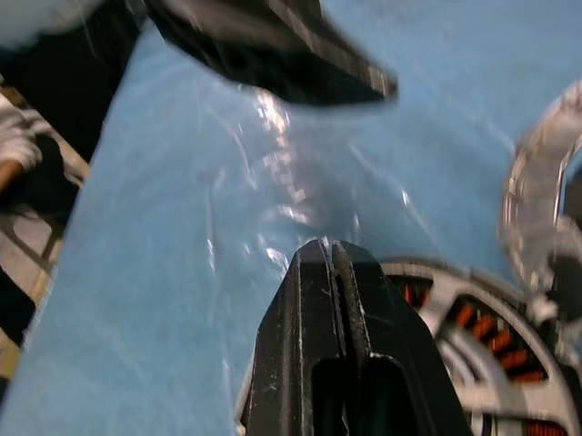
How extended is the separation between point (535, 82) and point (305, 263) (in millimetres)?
232

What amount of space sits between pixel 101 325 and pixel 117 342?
0.022m

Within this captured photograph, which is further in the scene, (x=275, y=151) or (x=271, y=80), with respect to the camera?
(x=275, y=151)

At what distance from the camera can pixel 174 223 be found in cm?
25.5

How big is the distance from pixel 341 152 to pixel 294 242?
76 mm

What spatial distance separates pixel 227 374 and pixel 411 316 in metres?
0.118

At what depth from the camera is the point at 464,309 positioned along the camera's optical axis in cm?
11.4

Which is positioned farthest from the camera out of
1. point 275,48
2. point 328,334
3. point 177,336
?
point 177,336

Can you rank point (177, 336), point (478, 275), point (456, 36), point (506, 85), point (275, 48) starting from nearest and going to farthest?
point (275, 48) < point (478, 275) < point (177, 336) < point (506, 85) < point (456, 36)

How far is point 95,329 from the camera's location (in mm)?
210

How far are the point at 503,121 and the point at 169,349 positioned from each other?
22.7cm

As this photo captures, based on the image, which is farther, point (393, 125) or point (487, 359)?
point (393, 125)

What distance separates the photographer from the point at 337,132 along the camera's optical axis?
0.837ft

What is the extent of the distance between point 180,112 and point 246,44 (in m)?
0.331

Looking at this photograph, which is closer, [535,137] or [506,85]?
[535,137]

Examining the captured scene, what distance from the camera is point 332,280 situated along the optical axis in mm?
76

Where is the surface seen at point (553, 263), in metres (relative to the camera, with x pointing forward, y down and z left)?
(0.101, 0.012, -0.076)

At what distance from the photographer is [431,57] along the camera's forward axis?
11.56 inches

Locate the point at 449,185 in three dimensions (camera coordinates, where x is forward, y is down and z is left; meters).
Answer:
(0.186, -0.018, -0.085)

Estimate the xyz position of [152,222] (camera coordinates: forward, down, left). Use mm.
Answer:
(266, 1, 101)

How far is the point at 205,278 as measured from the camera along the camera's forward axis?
20.8 centimetres

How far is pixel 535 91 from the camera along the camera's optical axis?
0.718 ft

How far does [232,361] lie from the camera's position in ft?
0.543
